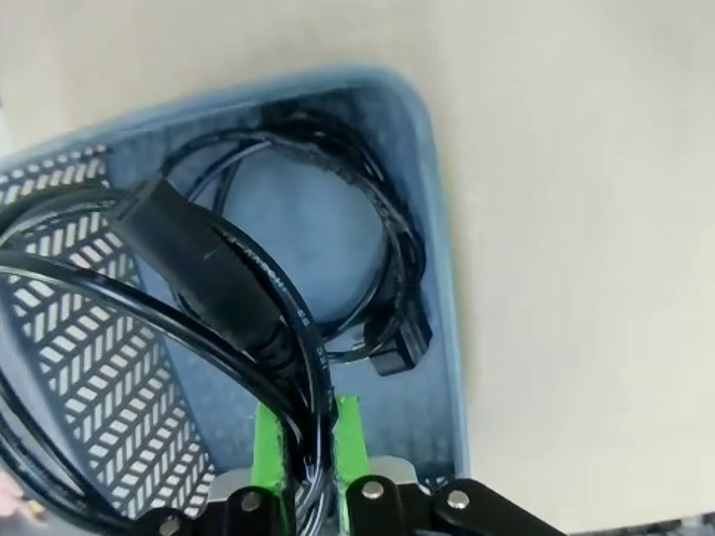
I want to know how far point <217, 86> is from the camera. Roughly is fine.
Answer: approximately 30 centimetres
I want to know how far point <445, 68> is from the camera. Roughly is fine.
Answer: approximately 28 centimetres
I want to know how far point <700, 411> is from the camera. Roughly is fine.
Answer: approximately 33 centimetres
